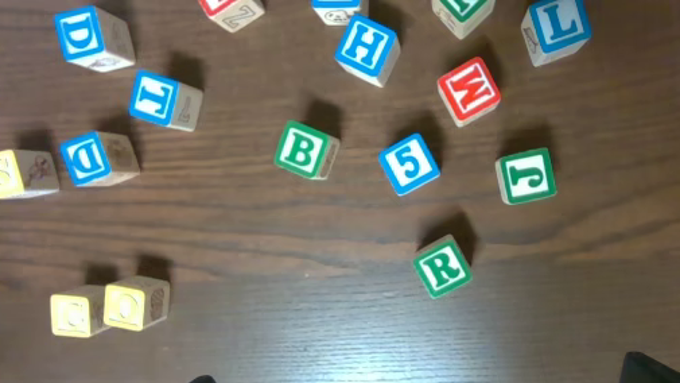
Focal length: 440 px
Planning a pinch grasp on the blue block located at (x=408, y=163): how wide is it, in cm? 3.0 cm
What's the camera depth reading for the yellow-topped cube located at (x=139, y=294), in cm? 30.5 cm
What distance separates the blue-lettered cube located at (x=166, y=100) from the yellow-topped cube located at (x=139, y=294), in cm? 13.5 cm
